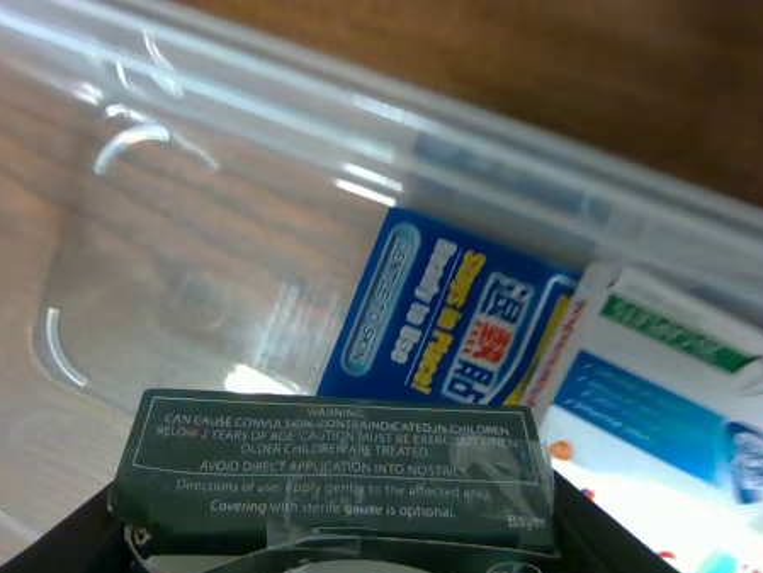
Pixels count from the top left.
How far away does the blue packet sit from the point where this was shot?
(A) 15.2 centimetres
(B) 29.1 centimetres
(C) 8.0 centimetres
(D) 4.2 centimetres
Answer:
A
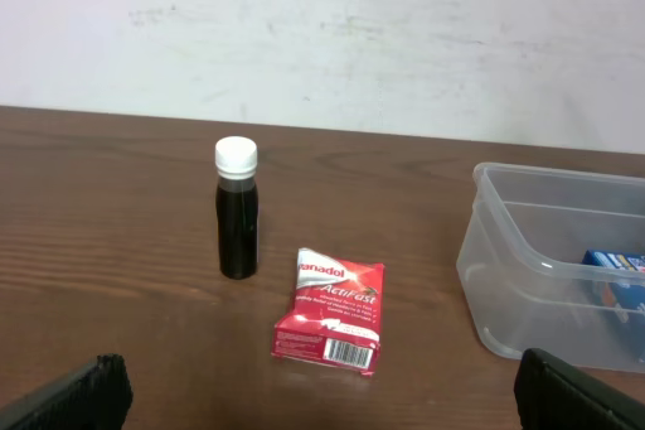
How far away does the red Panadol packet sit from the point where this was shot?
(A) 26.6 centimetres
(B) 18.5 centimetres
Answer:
A
